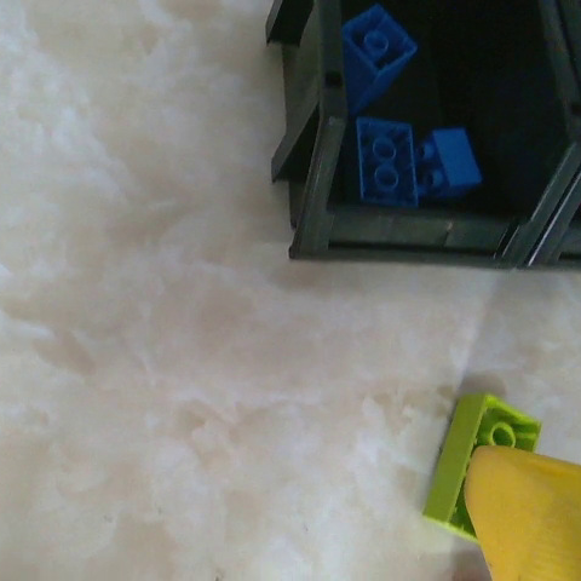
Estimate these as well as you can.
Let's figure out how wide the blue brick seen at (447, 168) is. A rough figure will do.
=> around 3 centimeters
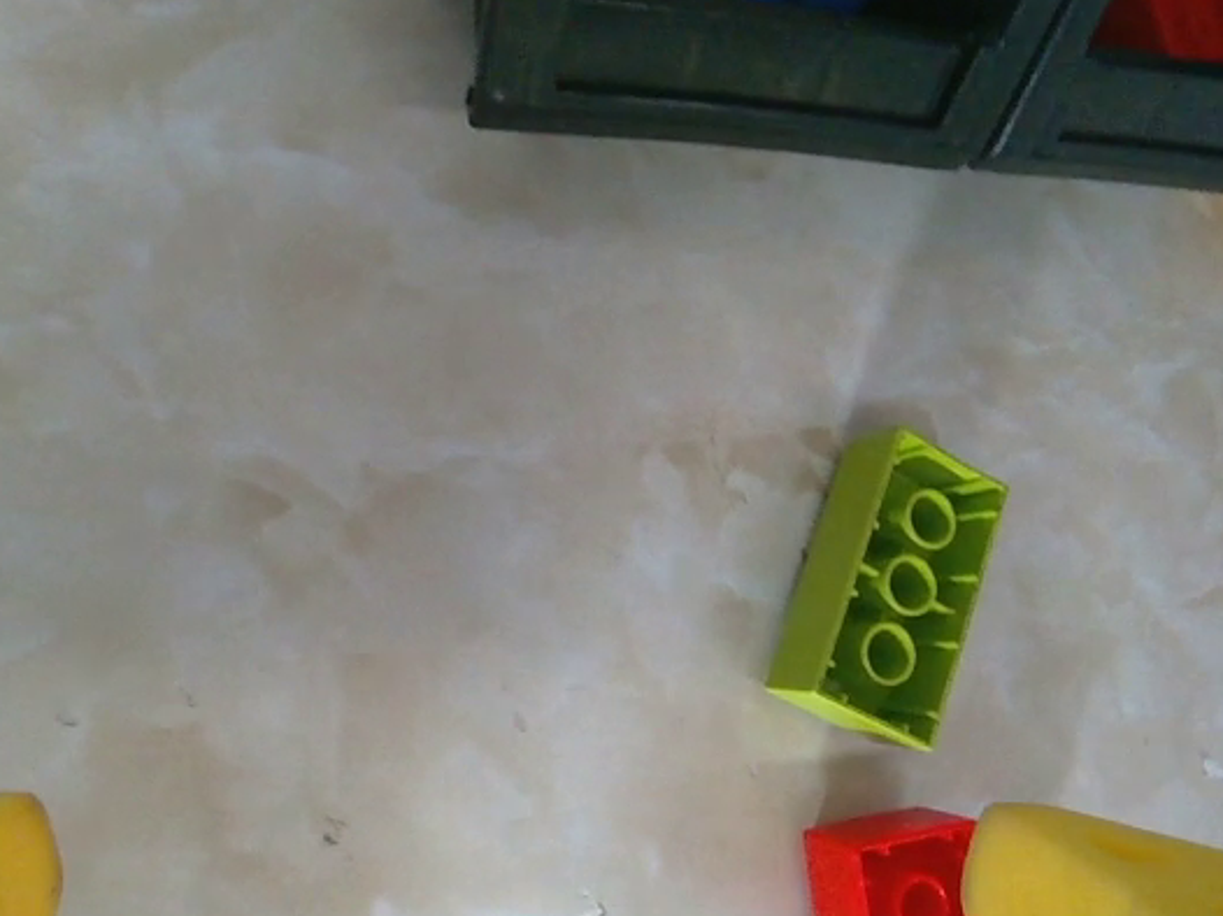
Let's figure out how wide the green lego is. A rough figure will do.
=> around 4 centimeters
